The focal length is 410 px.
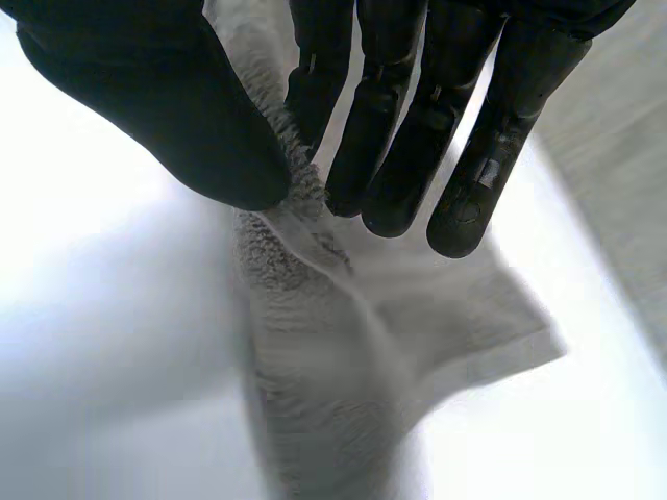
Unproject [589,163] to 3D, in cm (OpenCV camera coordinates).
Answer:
(37.9, -12.2, 59.5)

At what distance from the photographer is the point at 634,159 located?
55.3 cm

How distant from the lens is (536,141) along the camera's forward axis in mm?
647

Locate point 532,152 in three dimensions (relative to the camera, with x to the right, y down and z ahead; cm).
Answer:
(30.6, -14.3, 61.9)

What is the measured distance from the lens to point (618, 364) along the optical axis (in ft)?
1.614

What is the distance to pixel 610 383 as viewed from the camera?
0.467 meters

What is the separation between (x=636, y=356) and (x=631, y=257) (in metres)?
0.133

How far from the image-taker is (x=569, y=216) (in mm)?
589

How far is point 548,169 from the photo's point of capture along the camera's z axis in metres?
0.636

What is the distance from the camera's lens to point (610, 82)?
1.884 feet

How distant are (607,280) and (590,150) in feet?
0.623

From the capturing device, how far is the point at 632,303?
553 millimetres

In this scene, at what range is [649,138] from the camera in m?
0.540

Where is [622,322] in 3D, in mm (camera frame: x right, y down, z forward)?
(386, 100, 536)

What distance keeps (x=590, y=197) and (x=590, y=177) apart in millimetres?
29
